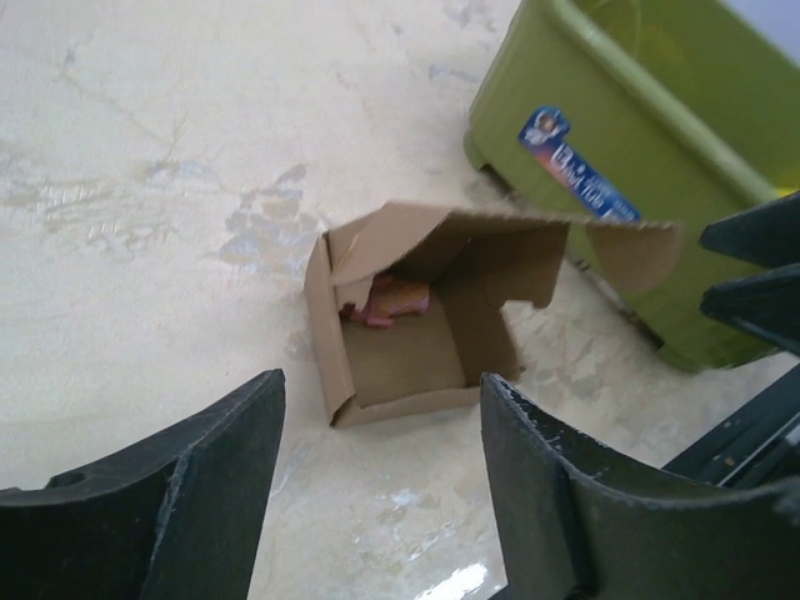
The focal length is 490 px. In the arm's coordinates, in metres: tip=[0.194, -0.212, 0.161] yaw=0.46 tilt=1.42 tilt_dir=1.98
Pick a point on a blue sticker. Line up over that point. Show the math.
Blue sticker: at (545, 130)
Spot straight below the gripper: (299, 489)
Error right in the image ≈ 0.152 m
Error up in the image ≈ 0.268 m
Image right, in the arm's axes = (cos(yaw), sin(yaw)) = (cos(0.46), sin(0.46)) = (0.896, 0.444)
Image up, in the arm's axes = (-sin(yaw), cos(yaw)) = (-0.444, 0.896)
Move = error right × image right + error up × image up = 0.152 × (0.896, 0.444) + 0.268 × (-0.444, 0.896) = (0.017, 0.308) m
Goal = tip + move = (0.194, -0.212) + (0.017, 0.308) = (0.211, 0.096) m
Distance to move = √(0.017² + 0.308²) = 0.308 m
Lined up already (within 0.02 m)? 0.308 ≥ 0.02, so no
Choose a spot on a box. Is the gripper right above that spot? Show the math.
Box: at (481, 261)
Spot straight below the gripper: (299, 489)
Error right in the image ≈ 0.095 m
Error up in the image ≈ 0.140 m
Image right, in the arm's axes = (cos(yaw), sin(yaw)) = (cos(0.46), sin(0.46)) = (0.896, 0.444)
Image up, in the arm's axes = (-sin(yaw), cos(yaw)) = (-0.444, 0.896)
Move = error right × image right + error up × image up = 0.095 × (0.896, 0.444) + 0.140 × (-0.444, 0.896) = (0.023, 0.168) m
Goal = tip + move = (0.194, -0.212) + (0.023, 0.168) = (0.217, -0.044) m
Distance to move = √(0.023² + 0.168²) = 0.170 m
Lined up (within 0.02 m)? 0.170 ≥ 0.02, so no
